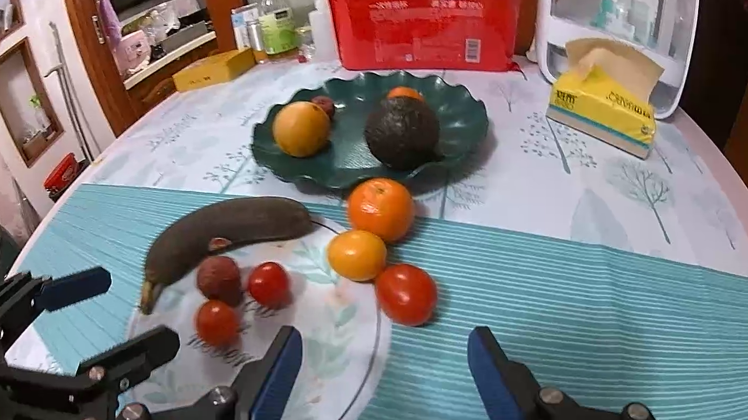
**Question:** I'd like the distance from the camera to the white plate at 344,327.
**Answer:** 183 mm

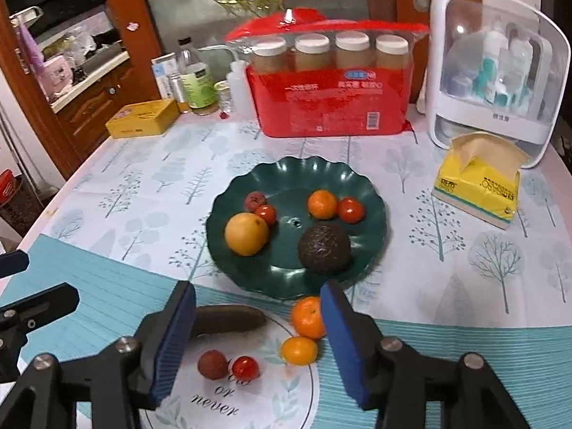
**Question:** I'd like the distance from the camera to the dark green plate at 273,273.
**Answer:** 354 mm

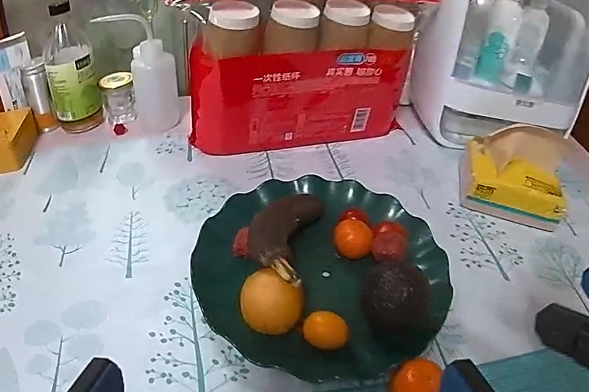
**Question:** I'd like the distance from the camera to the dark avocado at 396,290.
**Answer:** 330 mm

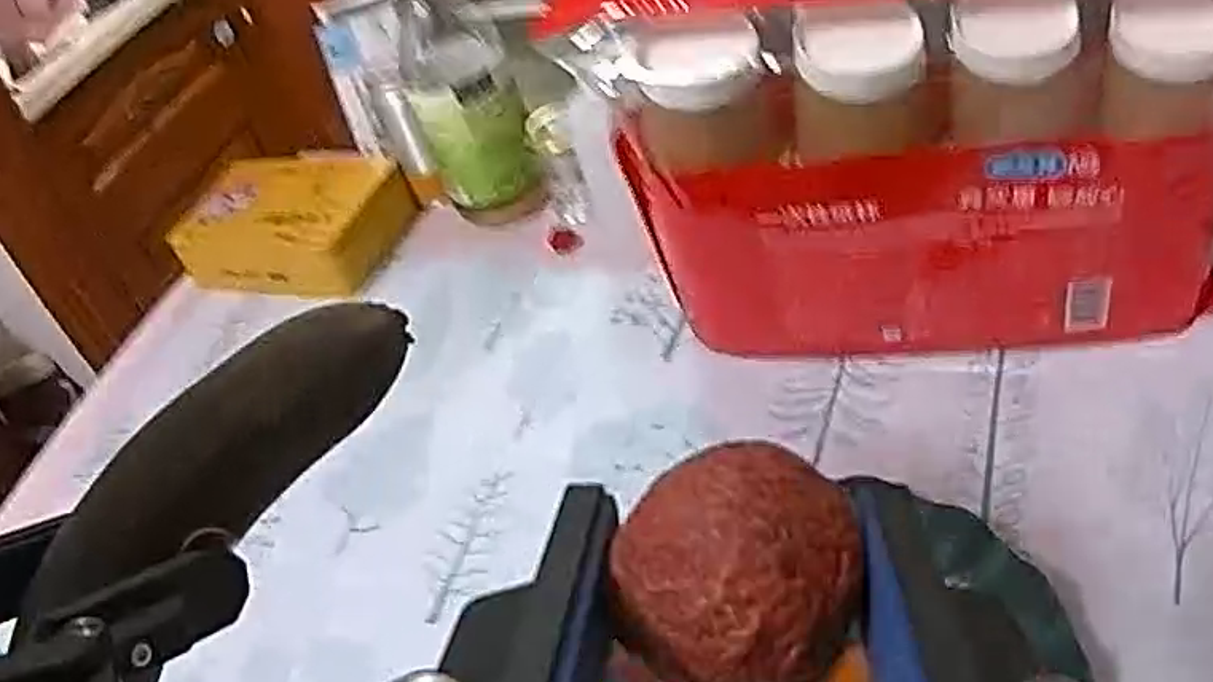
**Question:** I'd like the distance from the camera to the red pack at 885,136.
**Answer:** 403 mm

